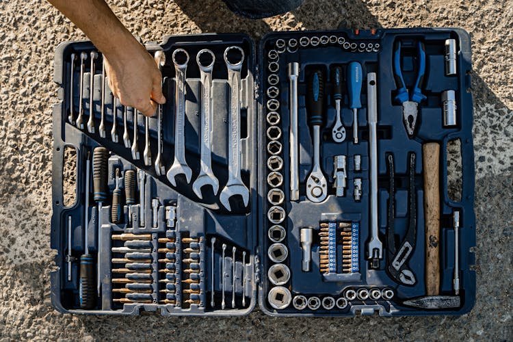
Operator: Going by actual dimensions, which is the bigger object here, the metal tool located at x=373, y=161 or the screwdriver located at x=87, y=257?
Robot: metal tool
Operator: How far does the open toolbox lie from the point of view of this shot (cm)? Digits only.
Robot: 133
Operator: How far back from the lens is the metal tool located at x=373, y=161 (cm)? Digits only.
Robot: 132
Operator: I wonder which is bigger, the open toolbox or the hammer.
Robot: open toolbox
